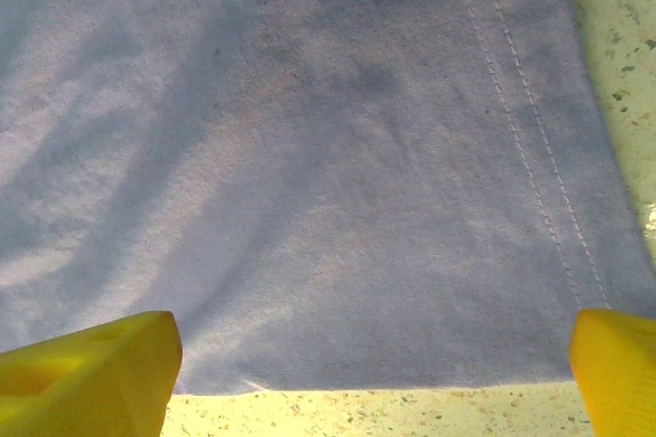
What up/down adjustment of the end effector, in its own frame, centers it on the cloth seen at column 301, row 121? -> up: 2.3 centimetres
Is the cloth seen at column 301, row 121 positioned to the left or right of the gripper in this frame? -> left
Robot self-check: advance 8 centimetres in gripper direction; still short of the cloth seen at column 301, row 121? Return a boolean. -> false
